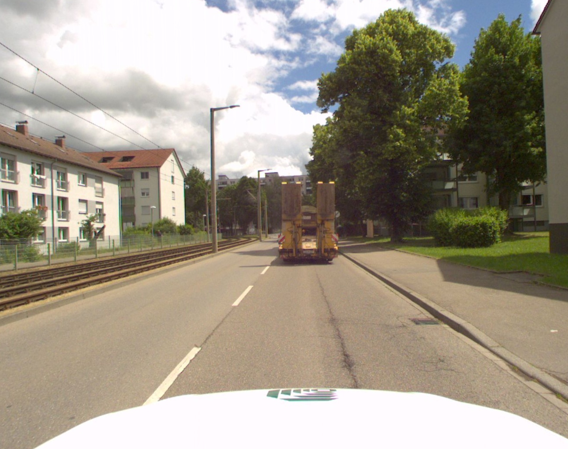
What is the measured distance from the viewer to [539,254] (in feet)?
52.7

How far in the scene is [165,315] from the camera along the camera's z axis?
25.4 feet

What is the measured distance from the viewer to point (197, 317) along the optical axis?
7.52 metres

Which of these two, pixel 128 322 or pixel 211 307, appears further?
pixel 211 307

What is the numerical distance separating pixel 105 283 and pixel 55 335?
703 centimetres

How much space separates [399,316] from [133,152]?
7376cm

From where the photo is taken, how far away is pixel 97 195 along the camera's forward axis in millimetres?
46689

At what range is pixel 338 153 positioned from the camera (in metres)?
30.7

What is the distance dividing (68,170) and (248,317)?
39.6 meters

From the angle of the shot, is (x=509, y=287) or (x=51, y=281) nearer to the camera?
(x=509, y=287)

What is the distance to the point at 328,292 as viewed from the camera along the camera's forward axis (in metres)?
10.1

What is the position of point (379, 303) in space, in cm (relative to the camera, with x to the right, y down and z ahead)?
(192, 157, 852)

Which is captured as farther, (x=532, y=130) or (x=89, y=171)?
(x=89, y=171)

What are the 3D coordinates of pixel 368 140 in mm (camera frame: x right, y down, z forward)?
(5910, -5720, 29454)

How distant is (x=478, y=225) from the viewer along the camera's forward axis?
2150 centimetres

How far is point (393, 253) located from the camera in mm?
21350

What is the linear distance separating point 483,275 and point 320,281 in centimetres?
435

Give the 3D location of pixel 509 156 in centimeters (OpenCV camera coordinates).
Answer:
(1737, -514, 3236)

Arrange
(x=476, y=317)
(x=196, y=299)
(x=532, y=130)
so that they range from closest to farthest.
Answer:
(x=476, y=317) → (x=196, y=299) → (x=532, y=130)

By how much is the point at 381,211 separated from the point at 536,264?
18.6 metres

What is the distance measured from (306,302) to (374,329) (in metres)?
2.52

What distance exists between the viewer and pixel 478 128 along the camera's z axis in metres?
29.1

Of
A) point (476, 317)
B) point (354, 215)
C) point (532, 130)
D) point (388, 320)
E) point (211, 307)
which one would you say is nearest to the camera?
point (476, 317)
